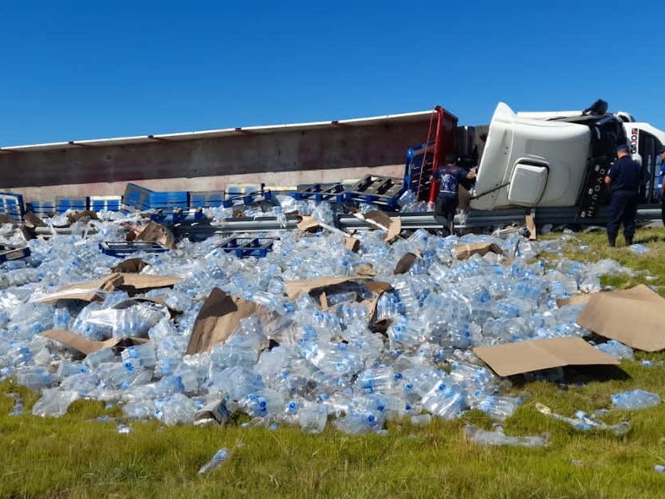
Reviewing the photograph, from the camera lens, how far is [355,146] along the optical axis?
55.8 ft

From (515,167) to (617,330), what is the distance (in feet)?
17.1

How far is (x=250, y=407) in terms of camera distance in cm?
405

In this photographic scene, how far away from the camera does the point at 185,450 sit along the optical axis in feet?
10.9

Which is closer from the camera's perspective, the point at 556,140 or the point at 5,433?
the point at 5,433

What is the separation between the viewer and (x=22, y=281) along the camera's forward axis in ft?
27.2

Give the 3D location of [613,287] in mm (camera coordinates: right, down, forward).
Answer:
(2974, 400, 6810)

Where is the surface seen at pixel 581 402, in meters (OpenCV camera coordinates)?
(1.61, 0.99, 4.15)

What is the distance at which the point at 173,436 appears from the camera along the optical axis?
3.55m

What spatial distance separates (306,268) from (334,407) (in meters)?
3.71

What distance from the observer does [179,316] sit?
19.7 ft

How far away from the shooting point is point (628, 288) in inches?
262

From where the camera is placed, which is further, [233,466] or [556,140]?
[556,140]

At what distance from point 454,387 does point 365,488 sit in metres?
1.59

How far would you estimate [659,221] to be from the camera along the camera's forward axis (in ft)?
33.8

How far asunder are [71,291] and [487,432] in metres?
4.80

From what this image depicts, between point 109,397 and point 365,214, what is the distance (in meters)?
6.49

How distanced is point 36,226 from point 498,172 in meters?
9.19

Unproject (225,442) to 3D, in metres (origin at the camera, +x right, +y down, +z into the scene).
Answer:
(-0.60, 1.07, 3.51)

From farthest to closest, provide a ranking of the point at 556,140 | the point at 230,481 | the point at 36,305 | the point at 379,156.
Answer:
the point at 379,156, the point at 556,140, the point at 36,305, the point at 230,481

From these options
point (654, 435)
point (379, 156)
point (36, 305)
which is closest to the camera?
point (654, 435)

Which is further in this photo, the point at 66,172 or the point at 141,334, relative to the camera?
the point at 66,172

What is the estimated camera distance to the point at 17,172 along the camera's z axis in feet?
70.2
